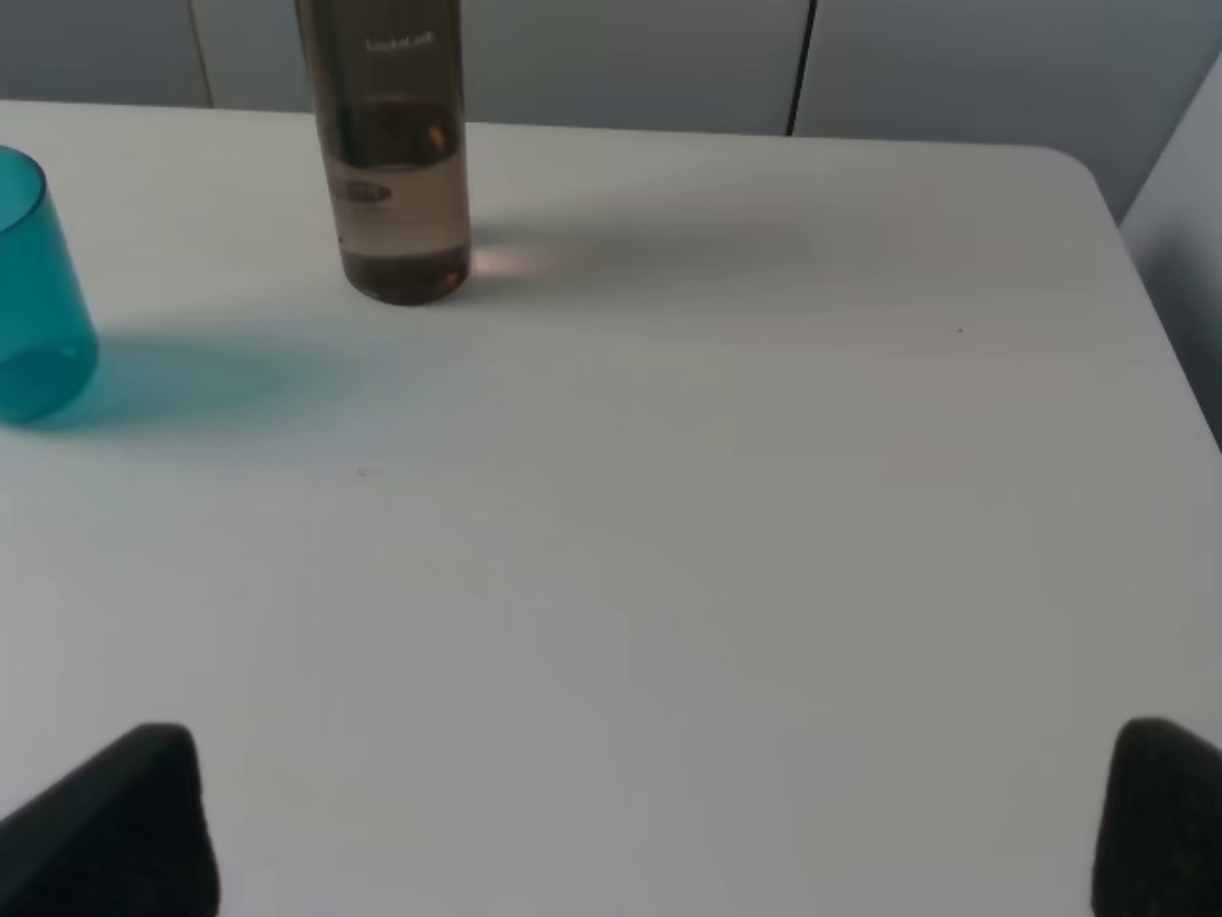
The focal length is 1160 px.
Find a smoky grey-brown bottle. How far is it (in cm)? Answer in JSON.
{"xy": [390, 174], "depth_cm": 50.8}
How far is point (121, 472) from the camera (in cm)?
46.9
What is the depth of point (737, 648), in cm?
43.0
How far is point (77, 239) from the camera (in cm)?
56.5
